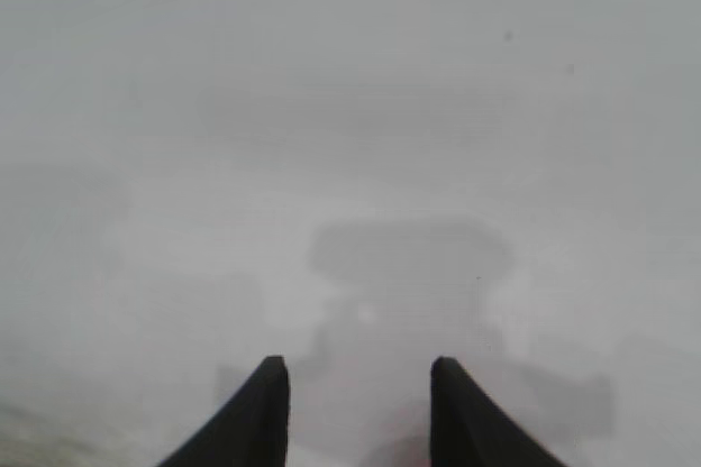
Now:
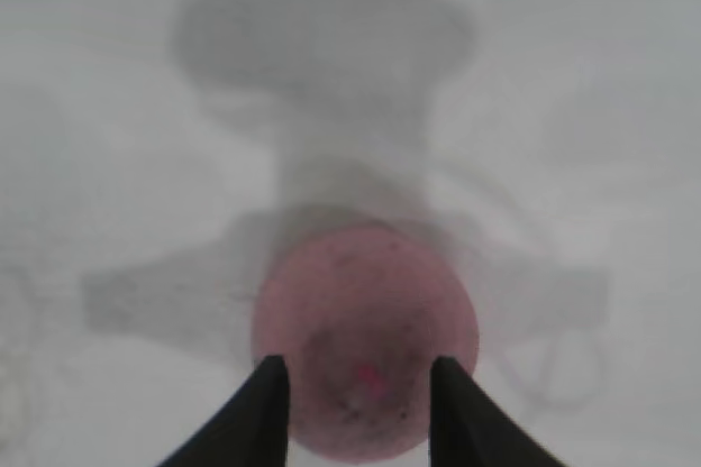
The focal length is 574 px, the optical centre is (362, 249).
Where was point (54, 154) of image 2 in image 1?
hidden
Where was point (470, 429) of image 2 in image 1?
on the gripper
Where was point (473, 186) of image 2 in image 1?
[552, 404]
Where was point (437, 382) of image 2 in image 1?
on the gripper
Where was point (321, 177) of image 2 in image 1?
hidden
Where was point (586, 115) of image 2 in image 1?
[626, 351]
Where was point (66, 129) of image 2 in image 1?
hidden
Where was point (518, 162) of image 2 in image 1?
[582, 385]
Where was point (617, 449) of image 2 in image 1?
out of view
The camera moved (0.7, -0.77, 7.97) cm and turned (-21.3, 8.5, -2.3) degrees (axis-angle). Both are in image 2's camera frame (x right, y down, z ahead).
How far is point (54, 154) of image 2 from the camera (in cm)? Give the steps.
In image 1: hidden, so can't triangulate
Estimated depth ≈ 15.4 cm
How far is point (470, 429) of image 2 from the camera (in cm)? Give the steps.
In image 1: it moves with the camera, so can't triangulate
Estimated depth ≈ 9.1 cm
